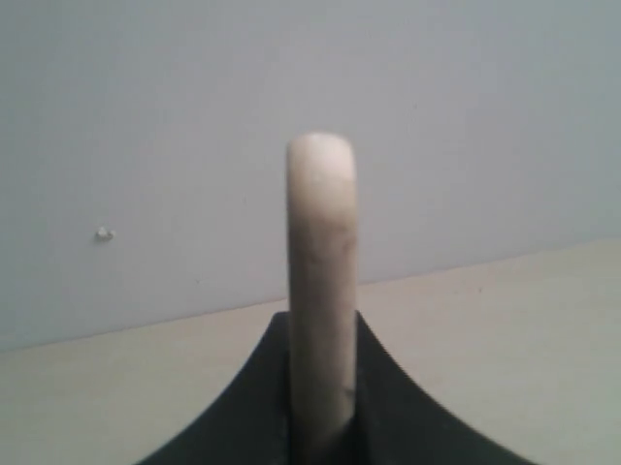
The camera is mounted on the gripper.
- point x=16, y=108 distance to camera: 50.2 centimeters
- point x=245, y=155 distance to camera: 48.5 centimeters
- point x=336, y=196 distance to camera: 7.1 centimeters
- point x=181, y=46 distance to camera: 44.8 centimeters
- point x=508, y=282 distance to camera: 45.5 centimeters
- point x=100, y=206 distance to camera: 53.7 centimeters
